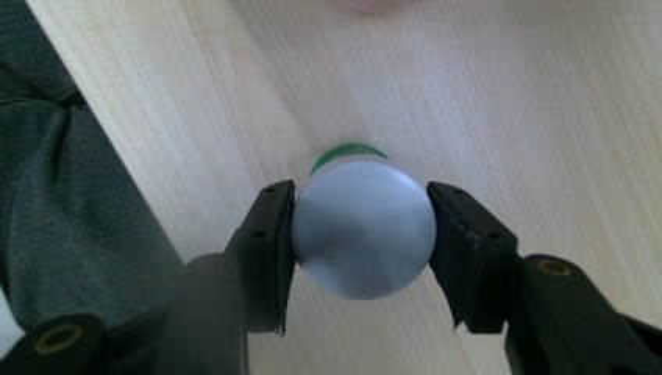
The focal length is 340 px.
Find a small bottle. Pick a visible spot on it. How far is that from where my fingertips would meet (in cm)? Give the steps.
Where the fingertips would meet: at (357, 207), depth ≈ 11.2 cm
Small bottle: at (364, 222), depth ≈ 8.7 cm
Forward = object depth - fingertip depth = 8.7 - 11.2 = -2.5 cm
Right of the fingertips ≈ 0.0 cm
Down from the fingertips ≈ 0.3 cm
Distance = √(forward² + right² + down²) = √((-2.5)² + 0.0² + 0.3²) = 2.5 cm
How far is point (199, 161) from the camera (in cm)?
15.6
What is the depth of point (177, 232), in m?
0.16
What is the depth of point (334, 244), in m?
0.09
